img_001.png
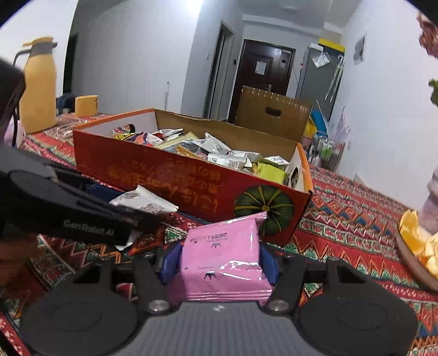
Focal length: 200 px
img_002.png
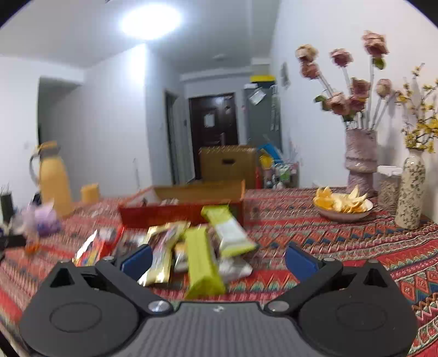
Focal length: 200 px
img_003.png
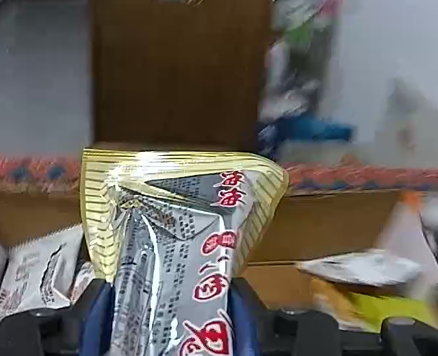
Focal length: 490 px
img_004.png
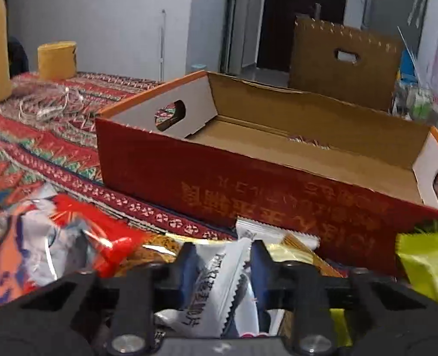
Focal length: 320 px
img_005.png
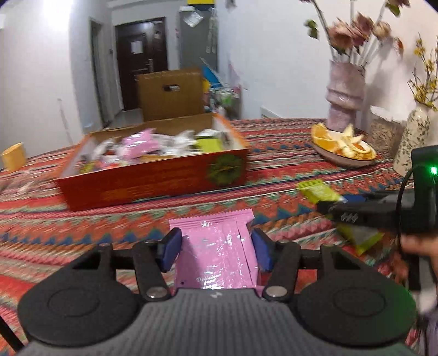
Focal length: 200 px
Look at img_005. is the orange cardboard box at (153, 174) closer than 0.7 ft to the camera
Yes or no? no
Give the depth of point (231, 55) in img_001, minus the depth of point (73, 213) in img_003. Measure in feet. 10.3 ft
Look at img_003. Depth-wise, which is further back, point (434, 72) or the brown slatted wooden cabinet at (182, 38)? point (434, 72)
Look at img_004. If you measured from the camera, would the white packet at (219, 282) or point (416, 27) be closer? the white packet at (219, 282)
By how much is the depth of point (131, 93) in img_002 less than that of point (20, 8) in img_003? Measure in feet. 4.0 ft
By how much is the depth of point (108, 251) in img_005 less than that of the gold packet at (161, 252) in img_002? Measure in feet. 0.8 ft
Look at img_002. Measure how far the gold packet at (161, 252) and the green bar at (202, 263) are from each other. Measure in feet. approx. 0.3 ft
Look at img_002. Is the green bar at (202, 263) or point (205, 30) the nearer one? the green bar at (202, 263)
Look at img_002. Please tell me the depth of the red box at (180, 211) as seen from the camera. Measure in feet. approx. 1.6 ft
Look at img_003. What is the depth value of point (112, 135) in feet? approx. 3.5 ft
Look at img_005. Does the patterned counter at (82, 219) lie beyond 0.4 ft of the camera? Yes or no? yes
